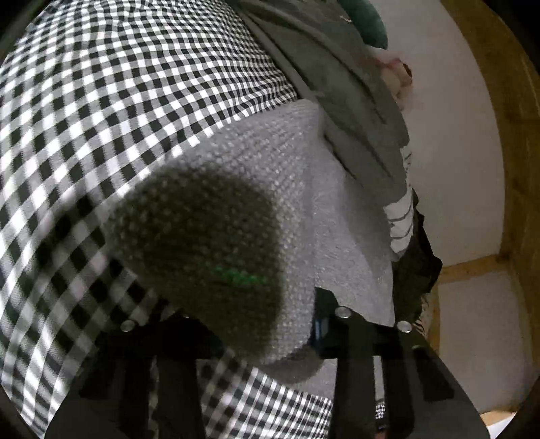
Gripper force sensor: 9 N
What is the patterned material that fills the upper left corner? Black-and-white checked fabric
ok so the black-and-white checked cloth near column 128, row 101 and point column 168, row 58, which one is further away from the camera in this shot point column 168, row 58
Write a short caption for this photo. A robot gripper reaches toward a crumpled grey cloth on a checked surface.
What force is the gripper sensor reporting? The gripper force sensor reports 9 N.
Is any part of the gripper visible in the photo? Yes, at the bottom.
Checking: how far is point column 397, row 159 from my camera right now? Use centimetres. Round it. 36 centimetres
